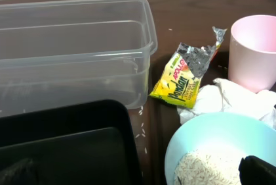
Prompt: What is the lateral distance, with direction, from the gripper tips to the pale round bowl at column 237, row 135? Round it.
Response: right by 10 cm

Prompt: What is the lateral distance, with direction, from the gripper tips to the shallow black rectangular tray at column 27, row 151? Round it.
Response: left by 13 cm

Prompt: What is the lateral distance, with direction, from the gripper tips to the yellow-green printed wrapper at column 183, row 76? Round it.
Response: right by 6 cm

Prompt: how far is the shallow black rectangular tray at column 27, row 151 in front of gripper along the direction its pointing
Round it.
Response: 12 cm

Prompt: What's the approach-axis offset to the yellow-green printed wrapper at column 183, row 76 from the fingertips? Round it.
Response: 20 cm

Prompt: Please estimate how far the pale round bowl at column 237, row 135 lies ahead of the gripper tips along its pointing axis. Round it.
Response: 10 cm

